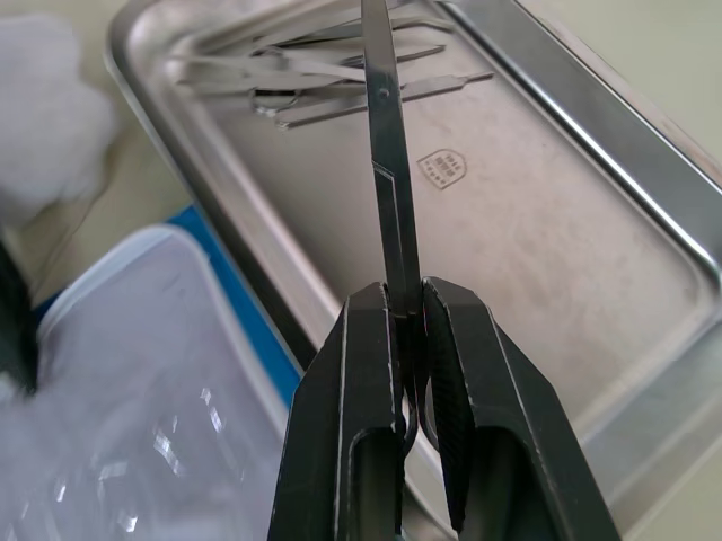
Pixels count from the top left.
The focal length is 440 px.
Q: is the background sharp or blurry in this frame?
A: Somewhat blurry, especially on the left
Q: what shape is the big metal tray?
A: It's a rectangle with rounded corners and a raised rim.
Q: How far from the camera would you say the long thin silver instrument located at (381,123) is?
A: About 10.0 centimetres.
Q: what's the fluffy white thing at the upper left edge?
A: It looks like a soft white wad, possibly cotton, but it's too blurry to be sure.
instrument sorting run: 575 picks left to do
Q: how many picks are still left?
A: 575 picks
